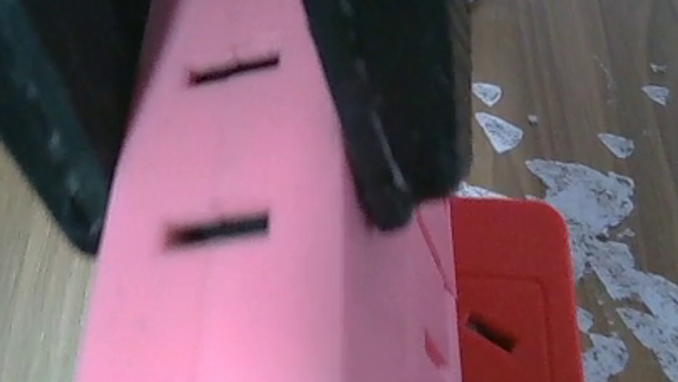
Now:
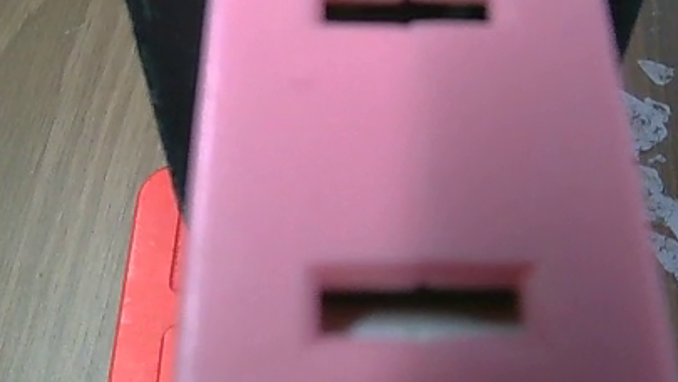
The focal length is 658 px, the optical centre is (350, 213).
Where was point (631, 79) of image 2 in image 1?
[593, 153]
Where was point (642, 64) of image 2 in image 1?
[602, 138]
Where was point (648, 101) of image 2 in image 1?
[612, 175]
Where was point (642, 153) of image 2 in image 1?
[611, 229]
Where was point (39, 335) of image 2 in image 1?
out of view
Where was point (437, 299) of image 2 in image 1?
moved
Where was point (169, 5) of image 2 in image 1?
moved
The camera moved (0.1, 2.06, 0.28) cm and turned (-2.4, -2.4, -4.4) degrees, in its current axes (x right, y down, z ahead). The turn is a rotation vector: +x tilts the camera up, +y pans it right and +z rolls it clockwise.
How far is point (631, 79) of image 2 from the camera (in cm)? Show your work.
Same point in image 1: (593, 153)
Lens distortion: small
Without the rotation = (593, 153) rotated by (2.4, 2.4, 4.4) degrees = (631, 144)
Disparity in y = 144 - 79 = 65 px
Pixels from centre = 144 - 213 = -69 px
Depth = (focal length * move down - pixels from centre * move ahead) / disparity = (658 * 2.06 - (-69) * 0.28) / 65 = (1355.48 - (-19.32)) / 65 = 1374.8 / 65 = 21.2 cm
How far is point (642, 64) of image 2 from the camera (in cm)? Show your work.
Same point in image 1: (602, 138)
Lens distortion: small
Without the rotation = (602, 138) rotated by (2.4, 2.4, 4.4) degrees = (642, 130)
Disparity in y = 130 - 64 = 66 px
Pixels from centre = 130 - 213 = -83 px
Depth = (focal length * move down - pixels from centre * move ahead) / disparity = (658 * 2.06 - (-83) * 0.28) / 66 = (1355.48 - (-23.24)) / 66 = 1378.72 / 66 = 20.9 cm
